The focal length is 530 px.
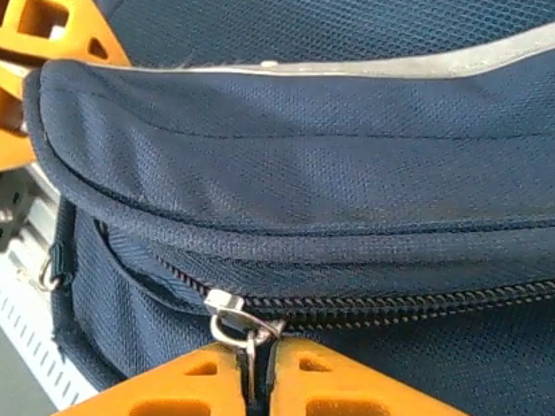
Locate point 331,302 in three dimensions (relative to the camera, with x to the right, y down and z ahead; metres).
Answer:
(0.009, 0.016, 0.092)

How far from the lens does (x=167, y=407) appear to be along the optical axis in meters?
0.07

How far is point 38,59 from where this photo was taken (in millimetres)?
123

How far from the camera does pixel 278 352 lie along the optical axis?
3.36 inches

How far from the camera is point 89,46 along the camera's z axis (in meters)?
0.13

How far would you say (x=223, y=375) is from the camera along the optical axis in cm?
7.8

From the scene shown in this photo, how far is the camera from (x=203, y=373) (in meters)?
0.08

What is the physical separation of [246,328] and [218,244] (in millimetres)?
16

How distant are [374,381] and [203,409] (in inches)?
0.96

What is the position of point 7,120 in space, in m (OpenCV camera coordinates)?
(-0.066, -0.021, 0.124)

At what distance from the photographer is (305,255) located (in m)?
0.09

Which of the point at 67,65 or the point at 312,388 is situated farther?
the point at 67,65

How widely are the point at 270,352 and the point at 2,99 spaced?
0.290ft

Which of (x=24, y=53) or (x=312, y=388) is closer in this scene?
(x=312, y=388)

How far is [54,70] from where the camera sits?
115 millimetres

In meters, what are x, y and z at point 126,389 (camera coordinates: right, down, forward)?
(-0.021, 0.025, 0.073)

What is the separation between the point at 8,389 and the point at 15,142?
382mm

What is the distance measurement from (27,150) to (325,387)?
0.09 m

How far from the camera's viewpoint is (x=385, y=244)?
86mm
